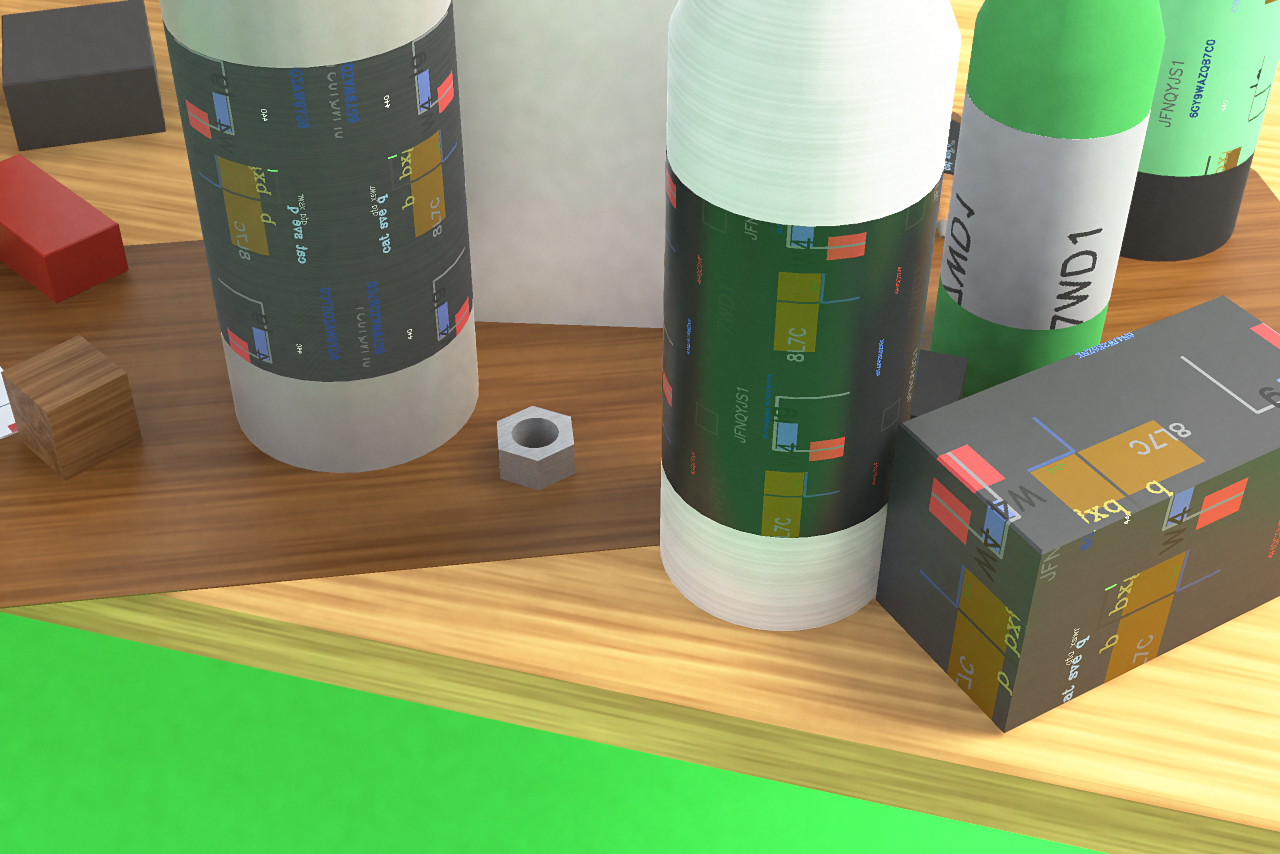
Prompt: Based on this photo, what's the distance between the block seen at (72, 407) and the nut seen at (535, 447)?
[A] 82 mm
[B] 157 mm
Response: B

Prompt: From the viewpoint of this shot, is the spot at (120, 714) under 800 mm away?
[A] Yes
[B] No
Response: B

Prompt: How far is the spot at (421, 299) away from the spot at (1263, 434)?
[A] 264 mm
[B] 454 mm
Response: A

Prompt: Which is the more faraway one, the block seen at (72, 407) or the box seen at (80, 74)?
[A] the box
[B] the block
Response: A

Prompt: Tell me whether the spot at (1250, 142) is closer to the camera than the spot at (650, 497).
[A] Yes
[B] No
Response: B

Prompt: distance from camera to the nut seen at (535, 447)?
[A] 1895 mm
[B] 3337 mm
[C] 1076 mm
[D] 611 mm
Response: D

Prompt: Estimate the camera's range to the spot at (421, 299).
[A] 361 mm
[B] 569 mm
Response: B

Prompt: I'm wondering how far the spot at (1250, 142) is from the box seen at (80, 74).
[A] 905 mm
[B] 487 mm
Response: B

